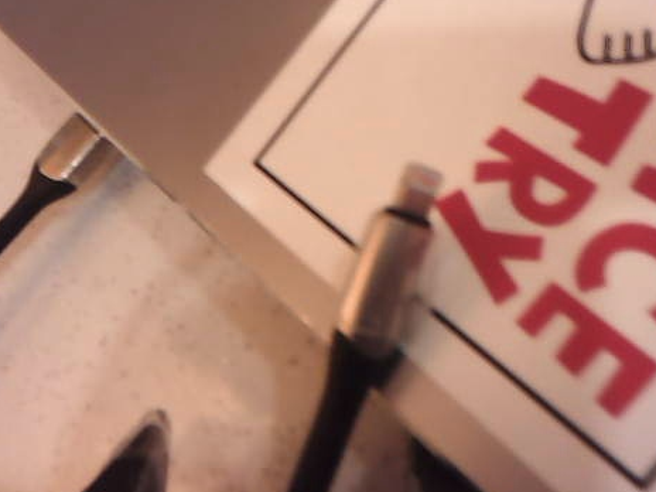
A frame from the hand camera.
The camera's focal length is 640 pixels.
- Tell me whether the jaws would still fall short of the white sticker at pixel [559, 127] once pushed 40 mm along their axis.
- no
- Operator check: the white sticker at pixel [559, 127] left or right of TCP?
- right
